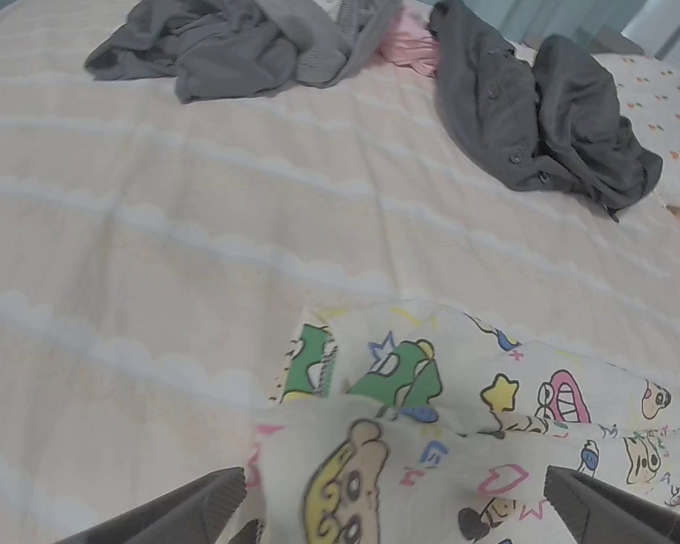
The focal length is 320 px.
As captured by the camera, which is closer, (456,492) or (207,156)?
(456,492)

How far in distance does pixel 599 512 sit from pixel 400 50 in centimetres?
49.7

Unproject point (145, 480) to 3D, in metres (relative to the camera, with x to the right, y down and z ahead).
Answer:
(-0.087, 0.084, 0.110)

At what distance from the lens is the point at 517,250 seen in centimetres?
23.7

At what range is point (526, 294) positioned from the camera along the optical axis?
0.21 m

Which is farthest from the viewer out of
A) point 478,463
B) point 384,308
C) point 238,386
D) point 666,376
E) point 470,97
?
point 470,97

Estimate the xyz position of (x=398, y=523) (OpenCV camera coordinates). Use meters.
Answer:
(0.017, 0.085, 0.087)

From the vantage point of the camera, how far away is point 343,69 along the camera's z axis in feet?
1.09

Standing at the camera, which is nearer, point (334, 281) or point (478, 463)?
point (478, 463)

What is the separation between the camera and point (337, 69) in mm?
325

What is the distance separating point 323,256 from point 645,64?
119.8cm

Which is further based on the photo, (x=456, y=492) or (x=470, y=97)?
(x=470, y=97)

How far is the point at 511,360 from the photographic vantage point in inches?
5.91

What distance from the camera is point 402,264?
19.6 centimetres

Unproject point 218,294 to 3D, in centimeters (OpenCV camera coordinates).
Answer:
(-6.4, 1.1, 16.7)

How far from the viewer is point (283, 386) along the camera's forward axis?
0.468ft

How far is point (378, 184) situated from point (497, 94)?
0.17m

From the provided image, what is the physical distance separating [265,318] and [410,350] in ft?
0.25

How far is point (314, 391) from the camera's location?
131 millimetres

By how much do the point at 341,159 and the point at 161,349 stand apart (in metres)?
0.18

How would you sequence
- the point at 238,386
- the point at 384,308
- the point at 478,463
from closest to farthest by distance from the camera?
the point at 478,463, the point at 238,386, the point at 384,308

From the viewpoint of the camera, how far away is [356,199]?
0.744ft

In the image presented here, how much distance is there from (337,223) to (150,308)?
0.12 meters
